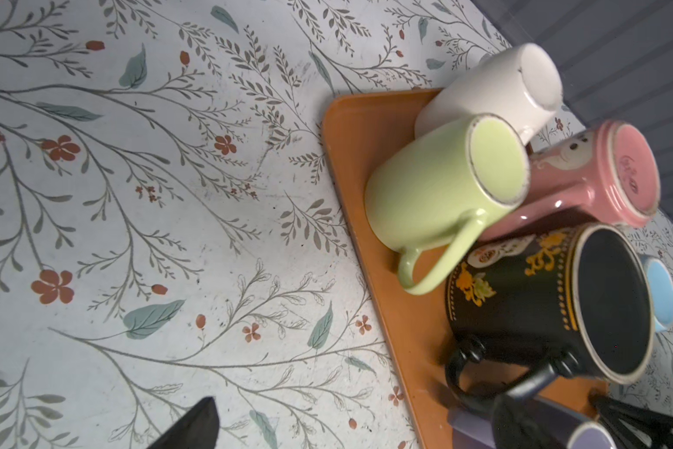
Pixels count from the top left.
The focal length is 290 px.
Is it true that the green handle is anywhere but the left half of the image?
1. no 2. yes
2
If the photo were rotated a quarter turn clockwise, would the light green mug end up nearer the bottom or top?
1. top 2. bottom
2
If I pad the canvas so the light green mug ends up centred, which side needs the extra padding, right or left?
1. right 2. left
1
